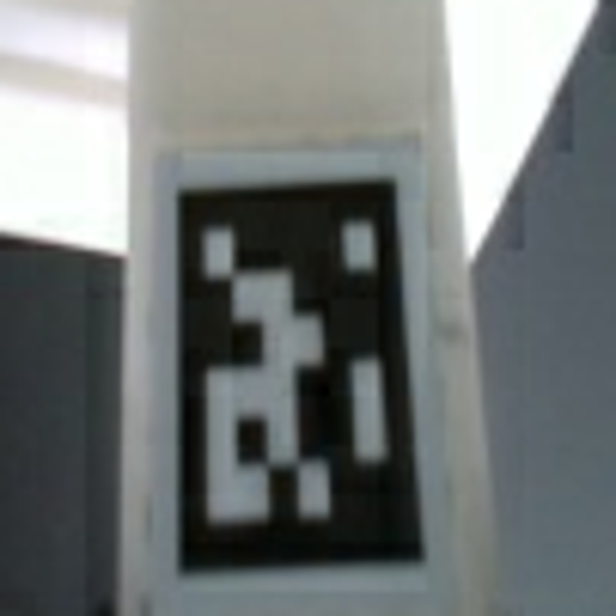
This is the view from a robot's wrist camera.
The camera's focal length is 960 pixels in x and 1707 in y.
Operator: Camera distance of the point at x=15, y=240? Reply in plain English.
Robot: It's about 196 mm away.
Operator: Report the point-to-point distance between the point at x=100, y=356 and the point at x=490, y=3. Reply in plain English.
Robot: 121 mm or so.
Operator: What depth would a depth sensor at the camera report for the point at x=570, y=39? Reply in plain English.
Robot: 133 mm.
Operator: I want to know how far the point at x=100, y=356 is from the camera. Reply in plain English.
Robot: The depth is 221 mm.
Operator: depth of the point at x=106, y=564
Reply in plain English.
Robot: Close to 275 mm.
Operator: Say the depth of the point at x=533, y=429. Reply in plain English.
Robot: Somewhere near 251 mm.
